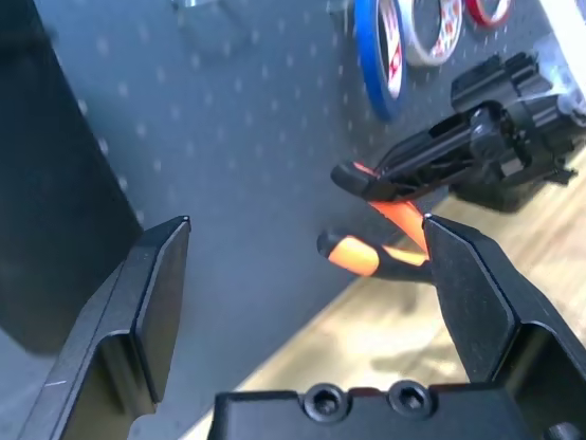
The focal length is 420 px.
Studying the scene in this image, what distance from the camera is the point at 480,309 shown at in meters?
0.095

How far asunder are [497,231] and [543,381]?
45.6 cm

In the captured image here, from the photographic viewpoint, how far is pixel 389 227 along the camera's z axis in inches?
18.48

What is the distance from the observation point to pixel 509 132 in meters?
0.221

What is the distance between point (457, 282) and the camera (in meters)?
0.108

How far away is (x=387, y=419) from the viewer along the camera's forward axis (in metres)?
0.058

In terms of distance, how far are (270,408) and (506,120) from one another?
21.4cm

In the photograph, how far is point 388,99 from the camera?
0.329 m

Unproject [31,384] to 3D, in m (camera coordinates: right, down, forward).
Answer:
(-0.156, 0.098, 0.248)

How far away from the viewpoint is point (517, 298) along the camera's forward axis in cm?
8.6

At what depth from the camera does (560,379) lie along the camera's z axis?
7.6 cm

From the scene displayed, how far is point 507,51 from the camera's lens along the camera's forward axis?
1.866 ft

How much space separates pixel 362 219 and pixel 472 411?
1.236 feet

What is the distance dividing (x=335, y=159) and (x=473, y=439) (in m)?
0.337

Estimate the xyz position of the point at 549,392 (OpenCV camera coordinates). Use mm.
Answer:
(49, 33, 79)

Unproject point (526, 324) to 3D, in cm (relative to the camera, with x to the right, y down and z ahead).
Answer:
(4.5, 2.0, 8.0)
